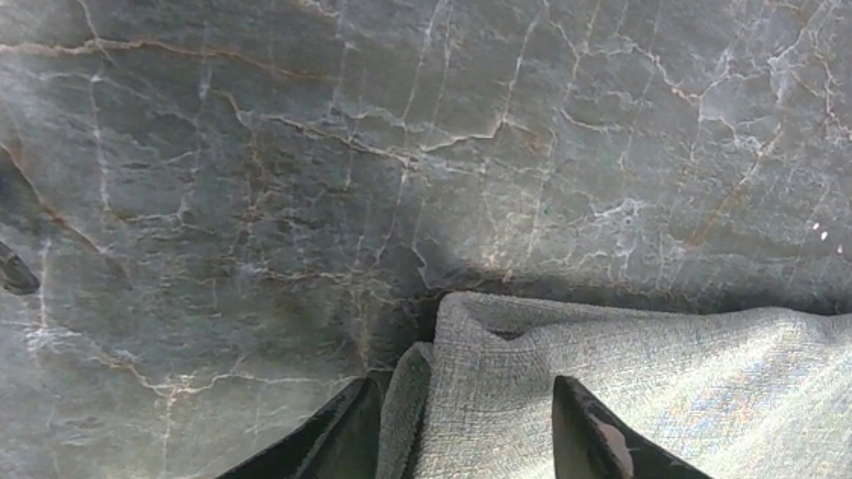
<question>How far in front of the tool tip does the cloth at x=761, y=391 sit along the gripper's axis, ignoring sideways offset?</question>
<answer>0.035 meters</answer>
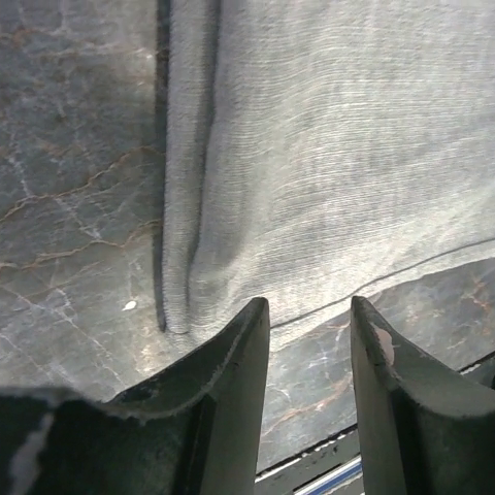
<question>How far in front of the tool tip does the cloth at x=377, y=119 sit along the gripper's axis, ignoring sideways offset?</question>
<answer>0.070 meters</answer>
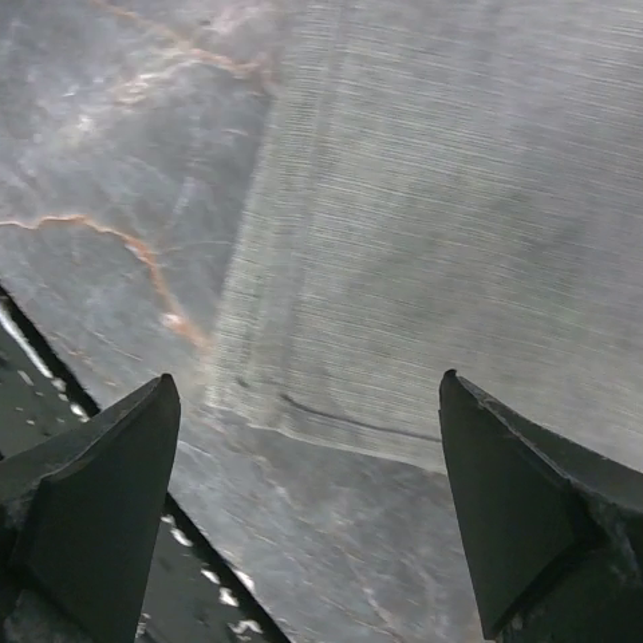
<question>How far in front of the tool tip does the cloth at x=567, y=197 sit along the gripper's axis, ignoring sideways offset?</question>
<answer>0.050 meters</answer>
